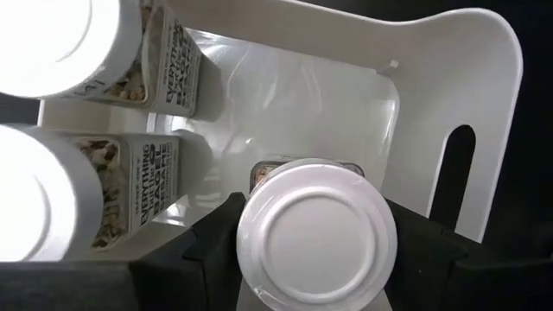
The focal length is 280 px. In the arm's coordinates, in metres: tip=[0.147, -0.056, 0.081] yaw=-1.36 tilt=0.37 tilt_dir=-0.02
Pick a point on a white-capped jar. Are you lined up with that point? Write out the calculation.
White-capped jar: at (315, 244)
Where the gripper would land: (304, 207)
Gap right in the image: about -0.003 m
Gap up in the image: about -0.003 m
Image right, in the arm's axes = (cos(yaw), sin(yaw)) = (cos(-1.36), sin(-1.36)) = (0.209, -0.978)
Image up, in the arm's axes = (-sin(yaw), cos(yaw)) = (0.978, 0.209)
Move = gap right * image right + gap up * image up = -0.003 * (0.209, -0.978) + (-0.003) * (0.978, 0.209) = (-0.004, 0.002) m
Target = tip + move = (0.147, -0.056) + (-0.004, 0.002) = (0.143, -0.054) m
Distance to move = sqrt((-0.004)^2 + 0.002^2) = 0.004 m
Lined up (within 0.02 m)? 0.004 < 0.02, so yes
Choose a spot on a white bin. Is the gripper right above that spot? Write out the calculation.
White bin: at (448, 103)
Where the gripper would land: (304, 207)
Gap right in the image: about 0.077 m
Gap up in the image: about 0.047 m
Image right, in the arm's axes = (cos(yaw), sin(yaw)) = (cos(-1.36), sin(-1.36)) = (0.209, -0.978)
Image up, in the arm's axes = (-sin(yaw), cos(yaw)) = (0.978, 0.209)
Move = gap right * image right + gap up * image up = 0.077 * (0.209, -0.978) + 0.047 * (0.978, 0.209) = (0.062, -0.065) m
Target = tip + move = (0.147, -0.056) + (0.062, -0.065) = (0.209, -0.121) m
Distance to move = sqrt(0.062^2 + (-0.065)^2) = 0.090 m
Lined up (within 0.02 m)? 0.090 >= 0.02, so no
